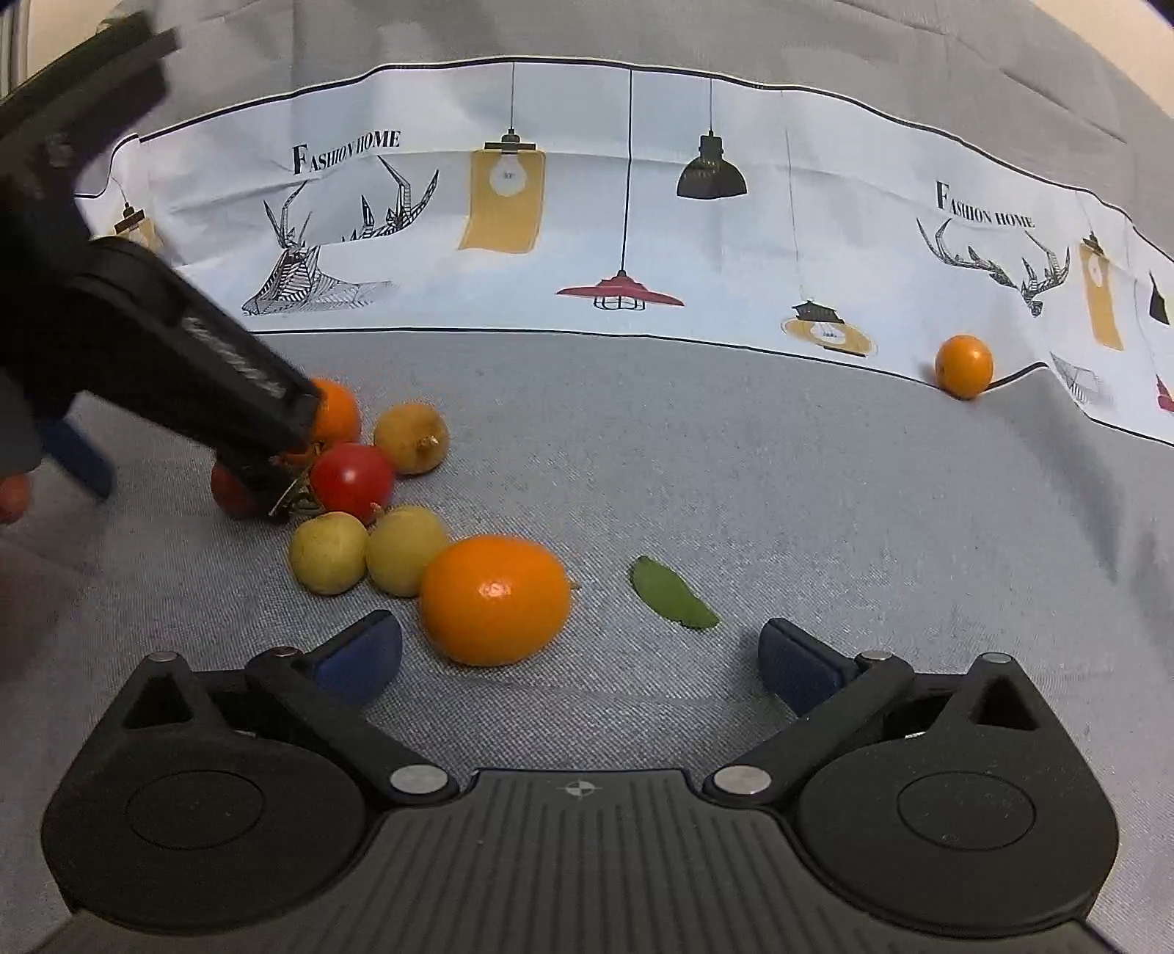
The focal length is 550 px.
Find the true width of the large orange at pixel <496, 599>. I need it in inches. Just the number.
1.6
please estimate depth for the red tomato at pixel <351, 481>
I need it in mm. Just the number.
173
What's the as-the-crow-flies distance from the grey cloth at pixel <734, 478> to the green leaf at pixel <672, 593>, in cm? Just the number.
6.4
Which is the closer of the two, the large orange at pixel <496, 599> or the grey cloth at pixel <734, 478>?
large orange
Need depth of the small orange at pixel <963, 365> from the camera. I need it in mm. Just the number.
263
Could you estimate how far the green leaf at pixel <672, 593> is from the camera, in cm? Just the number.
16.4
